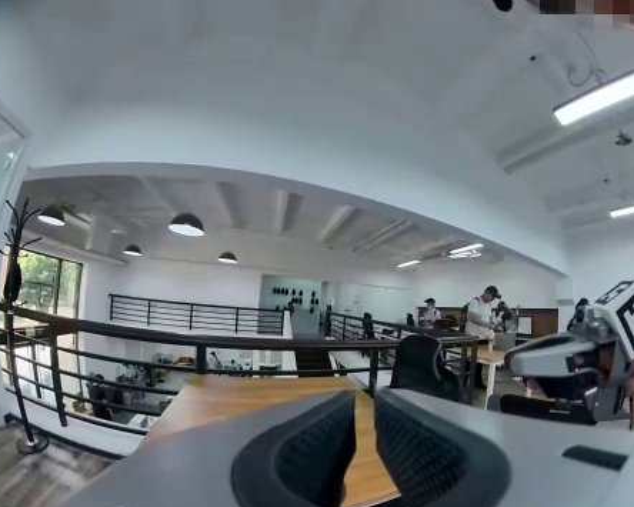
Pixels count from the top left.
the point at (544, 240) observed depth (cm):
259
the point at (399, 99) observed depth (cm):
223
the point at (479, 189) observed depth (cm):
230
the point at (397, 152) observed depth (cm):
204
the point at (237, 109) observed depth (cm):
170
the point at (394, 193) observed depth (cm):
189
